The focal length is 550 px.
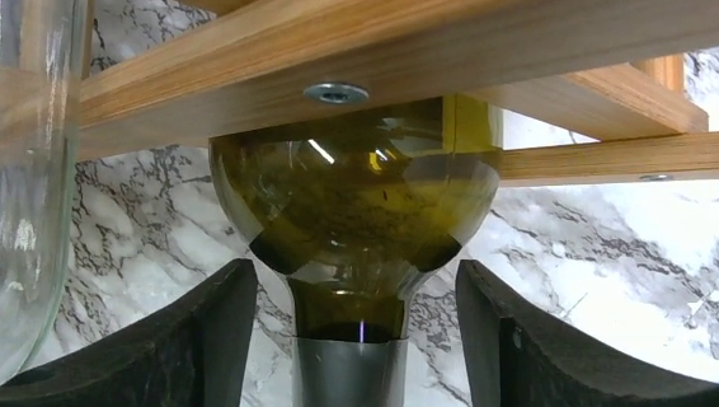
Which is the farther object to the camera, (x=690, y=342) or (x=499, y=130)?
(x=690, y=342)

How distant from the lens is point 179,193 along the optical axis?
0.733 feet

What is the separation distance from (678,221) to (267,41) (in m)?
0.21

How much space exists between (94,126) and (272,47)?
0.05 metres

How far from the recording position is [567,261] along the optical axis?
0.22 metres

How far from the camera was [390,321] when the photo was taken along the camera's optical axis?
13.1cm

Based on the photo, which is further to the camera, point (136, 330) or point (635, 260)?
point (635, 260)

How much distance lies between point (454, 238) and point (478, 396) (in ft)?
0.12

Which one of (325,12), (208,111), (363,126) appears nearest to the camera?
(325,12)

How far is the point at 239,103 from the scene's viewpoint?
76 mm

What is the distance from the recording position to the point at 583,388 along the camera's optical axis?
6.3 centimetres

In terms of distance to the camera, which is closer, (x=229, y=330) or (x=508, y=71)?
(x=508, y=71)

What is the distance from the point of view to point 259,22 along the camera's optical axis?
6.2 cm

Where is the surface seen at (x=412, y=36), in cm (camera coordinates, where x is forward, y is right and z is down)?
(5.0, 0.5, -1.5)

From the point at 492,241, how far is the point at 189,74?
16.9 cm

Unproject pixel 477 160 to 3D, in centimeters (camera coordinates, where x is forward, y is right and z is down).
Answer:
(12.4, 2.7, -1.0)

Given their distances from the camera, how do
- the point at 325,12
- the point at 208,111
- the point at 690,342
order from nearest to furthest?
1. the point at 325,12
2. the point at 208,111
3. the point at 690,342

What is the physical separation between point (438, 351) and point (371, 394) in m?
0.10

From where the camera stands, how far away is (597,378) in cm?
6.9

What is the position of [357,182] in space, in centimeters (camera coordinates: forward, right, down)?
(11.5, 0.0, -0.4)

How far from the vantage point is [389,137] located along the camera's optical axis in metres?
0.11

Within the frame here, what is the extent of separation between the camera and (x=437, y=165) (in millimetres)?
119

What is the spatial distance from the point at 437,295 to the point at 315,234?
10.9 cm
